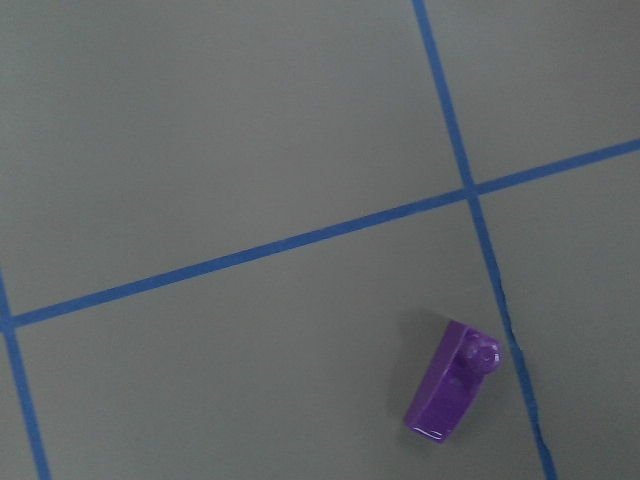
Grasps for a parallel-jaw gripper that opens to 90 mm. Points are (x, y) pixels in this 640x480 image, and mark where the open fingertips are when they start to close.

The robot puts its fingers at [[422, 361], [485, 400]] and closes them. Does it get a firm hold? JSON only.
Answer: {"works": true}

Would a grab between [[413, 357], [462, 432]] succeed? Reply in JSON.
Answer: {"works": true}

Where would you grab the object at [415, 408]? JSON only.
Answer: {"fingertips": [[422, 369], [482, 399]]}

